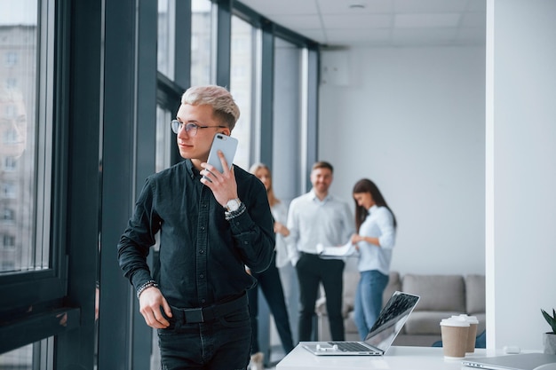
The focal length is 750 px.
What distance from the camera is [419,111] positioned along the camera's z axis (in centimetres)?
786

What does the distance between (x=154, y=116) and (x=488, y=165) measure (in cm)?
155

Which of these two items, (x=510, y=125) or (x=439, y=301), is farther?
(x=439, y=301)

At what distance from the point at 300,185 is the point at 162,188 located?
5.54 m

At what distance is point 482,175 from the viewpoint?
7754mm

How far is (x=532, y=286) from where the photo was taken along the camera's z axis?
9.23 ft

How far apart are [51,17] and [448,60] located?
5798 millimetres

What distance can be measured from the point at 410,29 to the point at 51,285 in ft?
17.5

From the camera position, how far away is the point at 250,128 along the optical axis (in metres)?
6.55

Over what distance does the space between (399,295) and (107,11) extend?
161 cm

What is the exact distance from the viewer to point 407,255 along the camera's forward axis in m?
7.77

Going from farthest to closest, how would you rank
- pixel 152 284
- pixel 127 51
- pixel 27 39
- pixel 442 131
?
pixel 442 131, pixel 127 51, pixel 27 39, pixel 152 284

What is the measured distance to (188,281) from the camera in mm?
2037

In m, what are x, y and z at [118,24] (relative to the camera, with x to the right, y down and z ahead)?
(-0.65, -0.66, 3.06)

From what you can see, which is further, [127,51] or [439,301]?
[439,301]

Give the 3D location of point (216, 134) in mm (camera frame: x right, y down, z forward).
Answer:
(-169, -139, 2061)

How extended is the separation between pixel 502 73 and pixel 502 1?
282mm

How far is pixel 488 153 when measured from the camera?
9.64 ft

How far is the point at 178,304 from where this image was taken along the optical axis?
6.70ft

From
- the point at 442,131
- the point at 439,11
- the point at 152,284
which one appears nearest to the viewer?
the point at 152,284

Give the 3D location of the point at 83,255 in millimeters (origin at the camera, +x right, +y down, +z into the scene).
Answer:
(-733, 268, 2836)

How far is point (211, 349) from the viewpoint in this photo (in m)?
2.02

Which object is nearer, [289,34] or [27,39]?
[27,39]
